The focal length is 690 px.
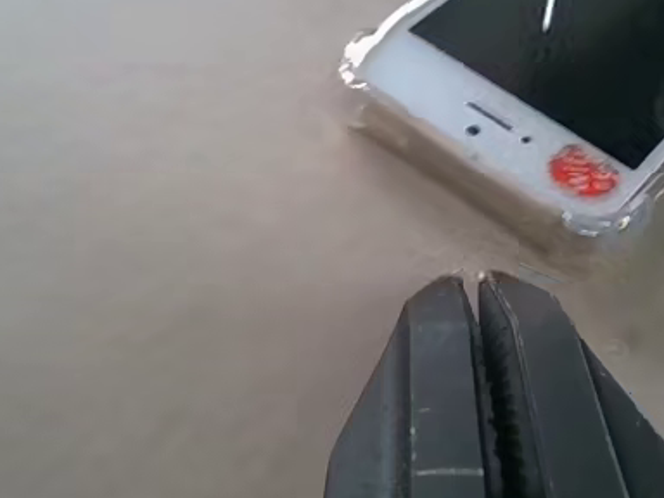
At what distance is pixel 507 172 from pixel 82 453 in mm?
75

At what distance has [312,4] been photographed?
0.467 ft

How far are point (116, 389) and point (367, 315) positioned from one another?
38 millimetres

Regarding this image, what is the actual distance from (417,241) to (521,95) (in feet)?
0.103

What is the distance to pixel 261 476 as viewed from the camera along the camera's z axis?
0.299 feet

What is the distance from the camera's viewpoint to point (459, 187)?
117 mm

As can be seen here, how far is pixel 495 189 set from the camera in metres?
0.112

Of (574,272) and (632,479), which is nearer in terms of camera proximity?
(632,479)

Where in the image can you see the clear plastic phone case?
(616, 211)

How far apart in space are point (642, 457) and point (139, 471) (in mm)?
64

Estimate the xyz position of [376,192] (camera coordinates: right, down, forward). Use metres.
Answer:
(0.008, -0.010, 0.120)

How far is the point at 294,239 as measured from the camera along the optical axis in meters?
0.114

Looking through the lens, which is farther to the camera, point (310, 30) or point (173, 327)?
point (310, 30)

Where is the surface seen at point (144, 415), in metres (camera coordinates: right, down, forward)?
(-0.026, 0.023, 0.097)

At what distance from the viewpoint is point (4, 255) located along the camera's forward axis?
0.112 m

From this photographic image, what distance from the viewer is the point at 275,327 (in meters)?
0.104

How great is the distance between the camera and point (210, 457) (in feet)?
0.306

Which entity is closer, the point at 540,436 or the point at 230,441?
the point at 540,436
